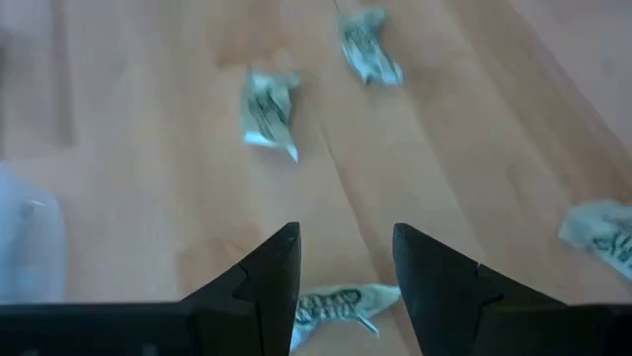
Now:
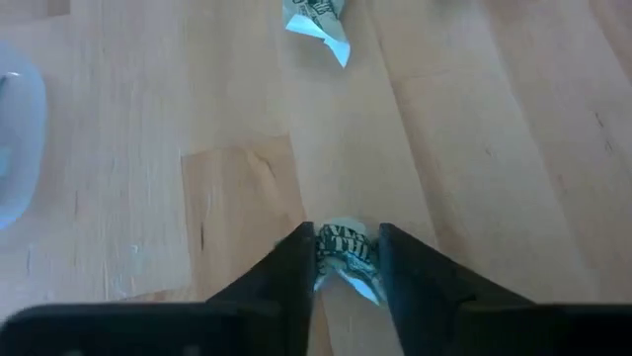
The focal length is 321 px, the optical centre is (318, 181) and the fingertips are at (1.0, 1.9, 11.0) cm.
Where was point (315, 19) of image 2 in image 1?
[267, 129]
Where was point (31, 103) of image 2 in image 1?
[50, 223]
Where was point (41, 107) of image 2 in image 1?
[59, 224]
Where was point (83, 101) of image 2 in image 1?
[90, 215]
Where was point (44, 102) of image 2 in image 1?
[61, 219]
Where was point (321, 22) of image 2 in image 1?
[272, 130]
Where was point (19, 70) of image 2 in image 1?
[39, 197]
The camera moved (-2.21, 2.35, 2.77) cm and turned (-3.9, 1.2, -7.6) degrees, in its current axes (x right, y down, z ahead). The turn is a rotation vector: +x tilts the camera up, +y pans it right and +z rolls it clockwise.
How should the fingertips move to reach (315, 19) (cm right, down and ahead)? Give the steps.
Same point in image 1: (267, 129)
Lens distortion: small
Without the rotation = (267, 129) rotated by (3.9, -1.2, 7.6) degrees = (268, 99)
Parallax in y = 99 - 19 = 80 px
Pixels from centre = 99 - 181 = -82 px
Depth = (focal length × move down - pixels from centre × move ahead) / parallax = (321 × 2.35 - (-82) × 2.77) / 80 = (754.35 - (-227.14)) / 80 = 981.49 / 80 = 12.3 cm
Right of the camera = (x - centre x) × depth / focal length = (315 - 318) × 12.3 / 321 = -0.1 cm
Down from the camera = (y - centre y) × depth / focal length = (19 - 181) × 12.3 / 321 = -6.2 cm
From the fingertips = (right, down, depth) - fingertips = (-0.1, -6.2, 12.3) - (1.0, 1.9, 11.0) = (-1.1, -8.1, 1.3) cm
Between the fingers? no
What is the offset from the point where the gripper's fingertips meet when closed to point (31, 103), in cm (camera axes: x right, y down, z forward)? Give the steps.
Same point in image 1: (50, 223)
Lens distortion: small
Without the rotation = (50, 223) rotated by (3.9, -1.2, 7.6) degrees = (37, 165)
Parallax in y = 165 - 103 = 62 px
Pixels from centre = 165 - 181 = -16 px
Depth = (focal length × move down - pixels from centre × move ahead) / parallax = (321 × 2.35 - (-16) × 2.77) / 62 = (754.35 - (-44.32)) / 62 = 798.67 / 62 = 12.9 cm
Right of the camera ≈ -11.7 cm
Down from the camera ≈ -3.2 cm
From the fingertips = (right, down, depth) - fingertips = (-11.7, -3.2, 12.9) - (1.0, 1.9, 11.0) = (-12.7, -5.1, 1.9) cm
Between the fingers? no
